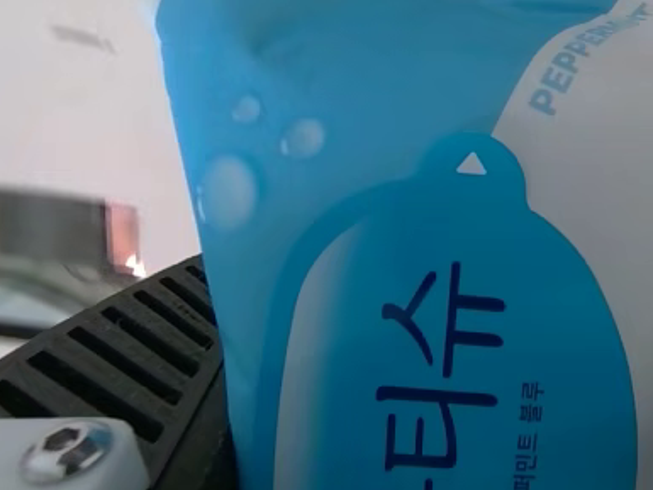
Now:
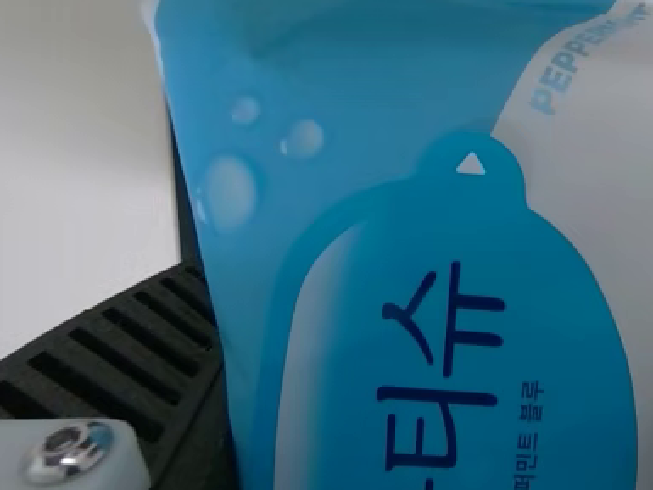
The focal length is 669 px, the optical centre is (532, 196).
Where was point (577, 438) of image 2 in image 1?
moved
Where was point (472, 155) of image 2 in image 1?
moved
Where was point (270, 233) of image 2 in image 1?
moved
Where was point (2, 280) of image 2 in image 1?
out of view
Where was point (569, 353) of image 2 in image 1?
moved
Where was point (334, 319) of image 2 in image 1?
moved
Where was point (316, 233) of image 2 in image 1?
moved
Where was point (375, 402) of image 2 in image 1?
moved
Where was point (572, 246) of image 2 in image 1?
moved
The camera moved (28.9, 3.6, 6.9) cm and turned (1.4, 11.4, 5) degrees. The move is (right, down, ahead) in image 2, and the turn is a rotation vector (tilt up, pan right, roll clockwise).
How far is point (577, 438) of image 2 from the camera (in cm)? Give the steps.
Same point in image 1: it moved, so can't triangulate
Depth by eye ≈ 7.6 cm
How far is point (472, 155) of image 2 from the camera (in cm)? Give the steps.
Same point in image 1: it moved, so can't triangulate
Depth by eye ≈ 7.3 cm
